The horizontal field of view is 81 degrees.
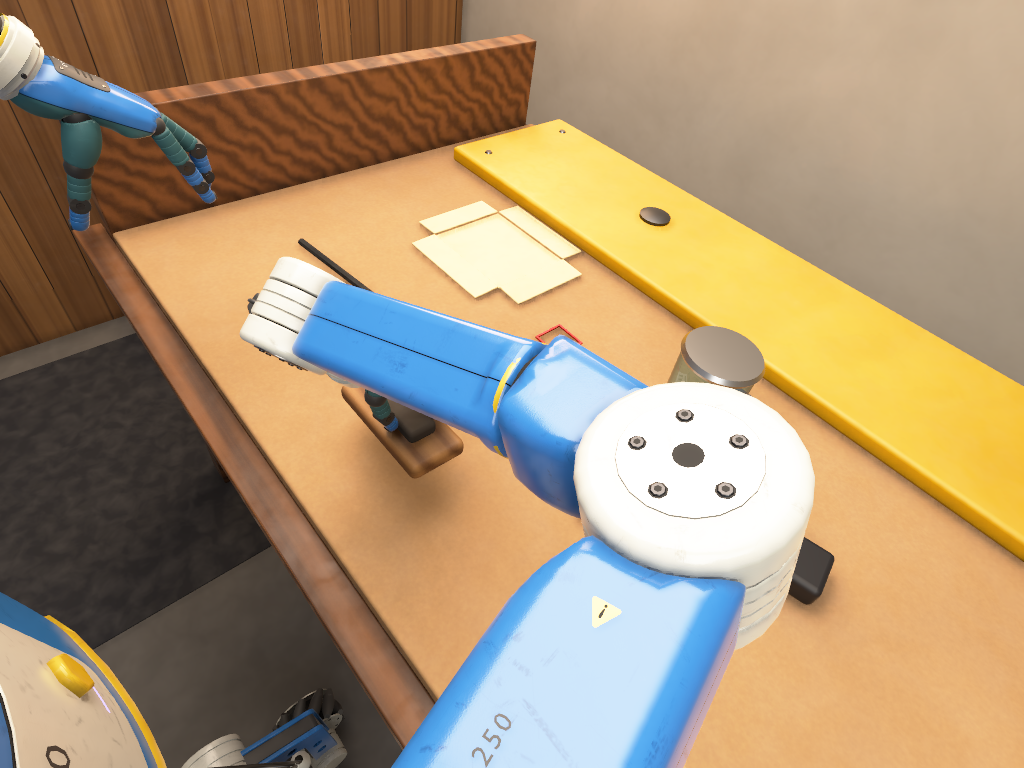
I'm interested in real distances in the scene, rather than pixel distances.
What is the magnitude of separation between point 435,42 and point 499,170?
1.109 meters

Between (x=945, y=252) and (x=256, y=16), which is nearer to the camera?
(x=945, y=252)

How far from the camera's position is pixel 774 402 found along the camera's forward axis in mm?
884

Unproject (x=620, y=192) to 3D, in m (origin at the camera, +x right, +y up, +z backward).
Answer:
(0.219, 0.387, -1.204)

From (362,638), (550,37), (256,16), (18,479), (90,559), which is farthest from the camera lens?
(550,37)

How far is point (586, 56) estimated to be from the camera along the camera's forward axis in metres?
1.711

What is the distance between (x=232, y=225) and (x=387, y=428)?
0.608 m

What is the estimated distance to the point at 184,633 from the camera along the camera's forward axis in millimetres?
1264

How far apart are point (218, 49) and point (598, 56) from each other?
1.037 m

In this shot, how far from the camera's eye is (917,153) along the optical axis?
3.961 ft

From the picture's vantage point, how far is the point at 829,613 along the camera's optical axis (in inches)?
26.09

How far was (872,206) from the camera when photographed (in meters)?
1.311

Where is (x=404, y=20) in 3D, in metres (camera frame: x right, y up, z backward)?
(-0.342, 1.157, -1.896)

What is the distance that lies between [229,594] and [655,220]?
121.1 cm

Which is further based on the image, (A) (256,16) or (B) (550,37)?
(B) (550,37)

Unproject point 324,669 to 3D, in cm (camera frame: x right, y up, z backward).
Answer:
(-39.3, -59.9, -124.9)

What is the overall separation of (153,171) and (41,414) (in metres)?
1.019

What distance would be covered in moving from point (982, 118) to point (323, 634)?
1664mm

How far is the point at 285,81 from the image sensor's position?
101.3 centimetres

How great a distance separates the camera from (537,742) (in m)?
0.187

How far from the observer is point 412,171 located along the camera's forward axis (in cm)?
122.5

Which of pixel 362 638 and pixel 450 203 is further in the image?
pixel 450 203

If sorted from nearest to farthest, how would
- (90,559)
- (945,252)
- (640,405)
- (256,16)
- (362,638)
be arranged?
1. (640,405)
2. (362,638)
3. (945,252)
4. (90,559)
5. (256,16)
